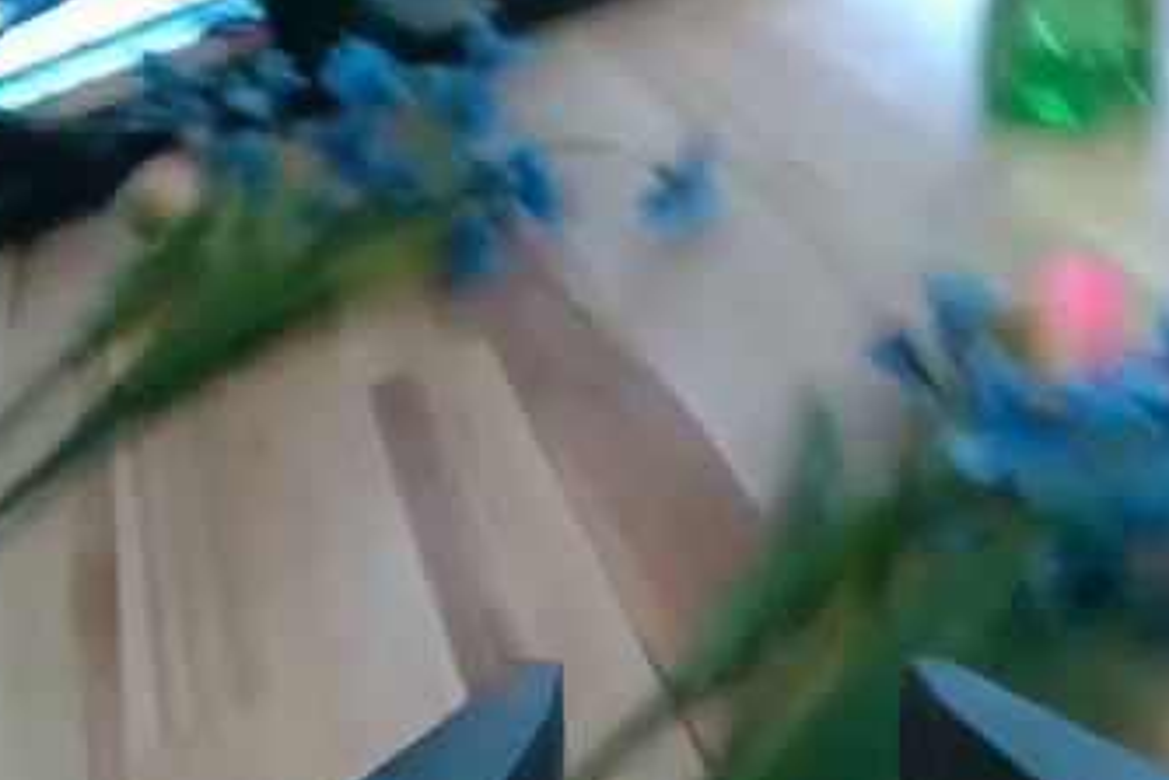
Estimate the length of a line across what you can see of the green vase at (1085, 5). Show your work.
Physical size ≈ 5.2 cm
Edges: (992, 5), (1153, 5)
Size in the image = 1153 - 992 = 161 px
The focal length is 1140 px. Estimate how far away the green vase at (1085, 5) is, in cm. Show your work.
Depth = focal length · physical size / size in the image = 1140 · 5.2 / 161 = 36.8 cm
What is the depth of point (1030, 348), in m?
0.28
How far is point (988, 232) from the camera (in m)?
0.36
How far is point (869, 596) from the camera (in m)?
0.26
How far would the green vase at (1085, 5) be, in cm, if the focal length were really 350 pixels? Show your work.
Depth = focal length · physical size / size in the image = 350 · 5.2 / 161 = 11.3 cm
